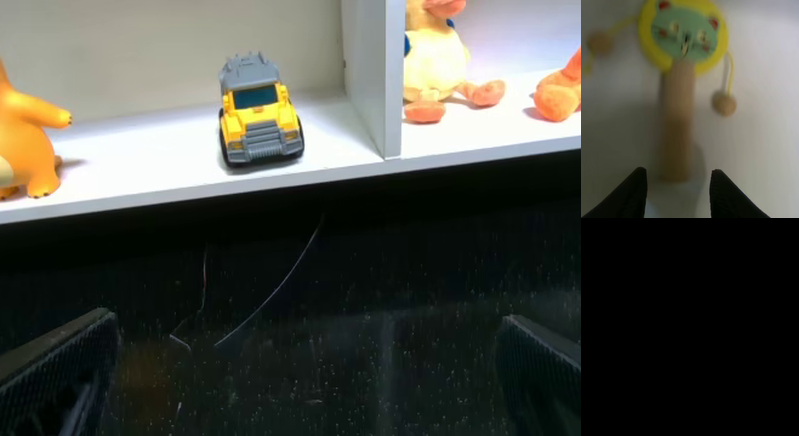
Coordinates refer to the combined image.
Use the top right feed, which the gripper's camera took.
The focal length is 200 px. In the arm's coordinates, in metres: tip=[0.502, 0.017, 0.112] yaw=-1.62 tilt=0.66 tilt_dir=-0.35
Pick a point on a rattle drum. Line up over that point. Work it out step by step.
Rattle drum: at (680, 36)
Where the gripper would land: (669, 164)
Gap right in the picture ≈ 0.004 m
Gap up in the picture ≈ 0.082 m
Picture right, in the arm's axes = (cos(yaw), sin(yaw)) = (cos(-1.62), sin(-1.62)) = (-0.049, -0.999)
Picture up, in the arm's axes = (-sin(yaw), cos(yaw)) = (0.999, -0.049)
Move = gap right × picture right + gap up × picture up = 0.004 × (-0.049, -0.999) + 0.082 × (0.999, -0.049) = (0.082, -0.008) m
Goal = tip + move = (0.502, 0.017) + (0.082, -0.008) = (0.584, 0.009) m
Distance to move = √(0.082² + (-0.008)²) = 0.082 m
Lined up to begin with (within 0.02 m)? 0.082 ≥ 0.02, so no
